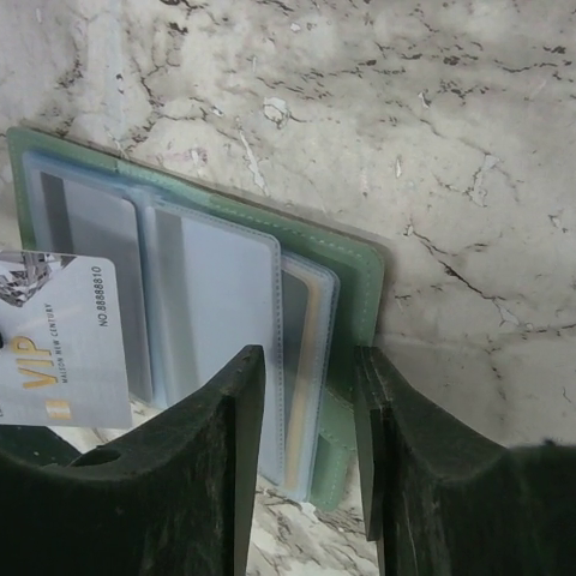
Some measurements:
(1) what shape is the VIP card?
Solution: It's a flat rectangle with rounded corners.
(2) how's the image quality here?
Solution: Dim and a bit soft
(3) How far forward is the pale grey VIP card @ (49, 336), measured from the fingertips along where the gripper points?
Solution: 1.8 cm.
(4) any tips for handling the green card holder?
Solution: Grip it gently by an edge so the clear sleeves don't bend or tear.
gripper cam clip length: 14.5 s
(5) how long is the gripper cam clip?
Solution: 14.5 s
